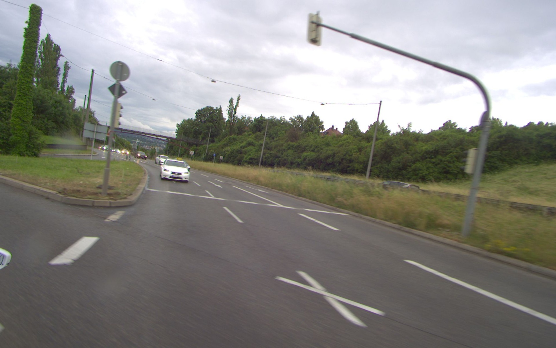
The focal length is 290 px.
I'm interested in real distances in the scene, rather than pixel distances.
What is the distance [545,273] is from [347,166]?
3777 cm

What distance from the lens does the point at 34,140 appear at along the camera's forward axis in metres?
23.8

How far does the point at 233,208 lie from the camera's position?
457 inches

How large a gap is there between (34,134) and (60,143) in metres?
15.7

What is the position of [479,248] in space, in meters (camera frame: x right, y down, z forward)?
(6.05, 1.94, 8.64)

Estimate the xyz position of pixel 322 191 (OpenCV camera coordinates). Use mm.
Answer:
(2892, 636, 19051)

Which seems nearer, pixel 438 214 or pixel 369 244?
pixel 369 244

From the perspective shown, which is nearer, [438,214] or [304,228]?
[304,228]

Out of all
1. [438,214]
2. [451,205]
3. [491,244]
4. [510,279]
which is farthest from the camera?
[451,205]

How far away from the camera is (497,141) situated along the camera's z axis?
30893 millimetres

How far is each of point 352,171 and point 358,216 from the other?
30.0 m

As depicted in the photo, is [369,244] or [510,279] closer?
[510,279]

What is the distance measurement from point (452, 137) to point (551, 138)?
33.0ft

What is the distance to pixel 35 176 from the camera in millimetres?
12670

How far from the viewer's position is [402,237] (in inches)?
385

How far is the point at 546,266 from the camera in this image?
7.09 metres

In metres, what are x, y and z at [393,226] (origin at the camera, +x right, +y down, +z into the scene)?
(4.69, 1.74, 11.72)

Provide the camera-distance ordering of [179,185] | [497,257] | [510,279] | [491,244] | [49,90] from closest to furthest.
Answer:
[510,279] < [497,257] < [491,244] < [179,185] < [49,90]

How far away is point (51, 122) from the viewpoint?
1690 inches

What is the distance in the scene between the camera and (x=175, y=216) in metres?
8.57

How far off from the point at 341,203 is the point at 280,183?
9350 mm

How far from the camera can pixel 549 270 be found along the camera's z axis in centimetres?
686

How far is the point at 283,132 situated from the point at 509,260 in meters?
72.7
